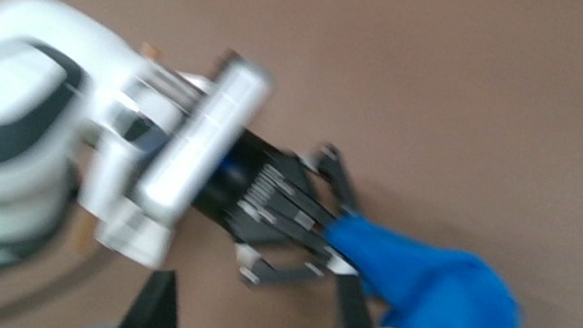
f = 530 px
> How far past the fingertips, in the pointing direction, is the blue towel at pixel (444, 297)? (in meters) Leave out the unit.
0.126
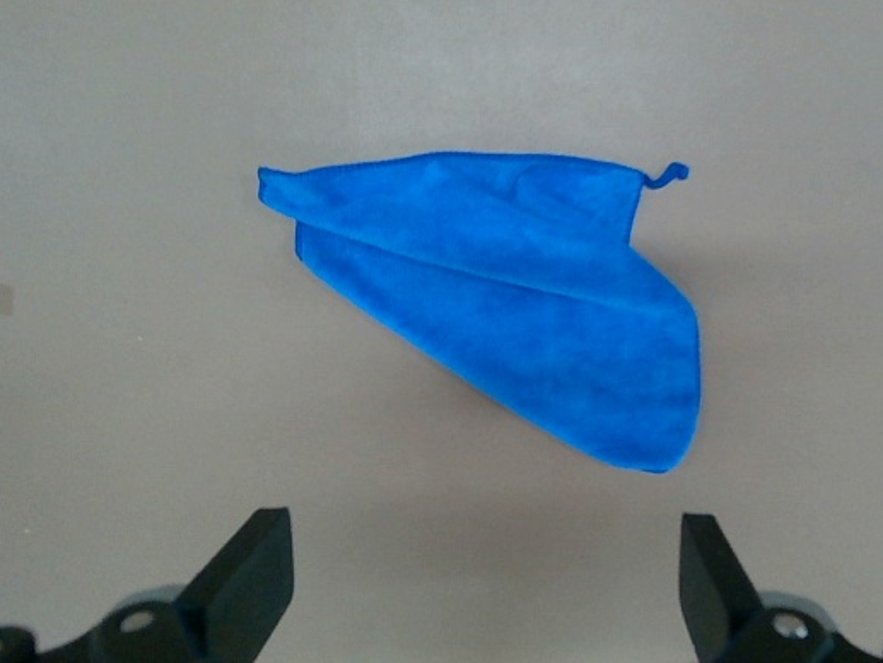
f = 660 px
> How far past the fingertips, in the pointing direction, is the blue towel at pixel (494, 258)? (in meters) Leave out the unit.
0.325
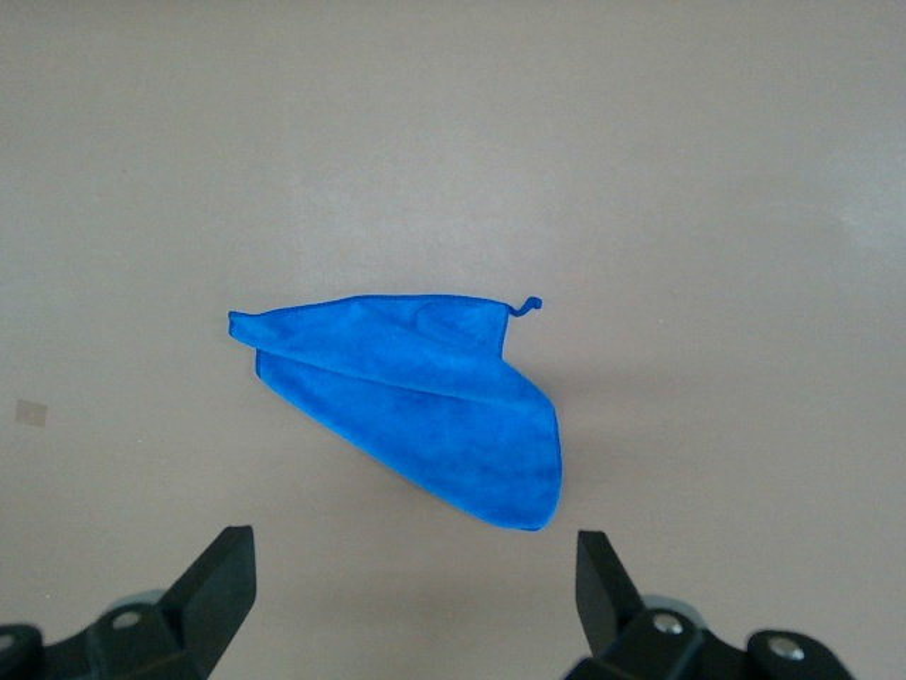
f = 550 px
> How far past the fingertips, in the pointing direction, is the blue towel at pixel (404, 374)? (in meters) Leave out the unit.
0.378
